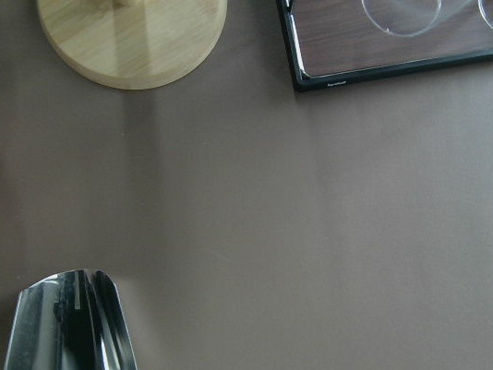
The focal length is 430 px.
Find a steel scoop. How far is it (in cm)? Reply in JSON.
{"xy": [66, 369], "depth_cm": 30.0}
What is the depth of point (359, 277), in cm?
34.6
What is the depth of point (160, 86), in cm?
34.4
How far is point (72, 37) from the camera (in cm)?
33.3
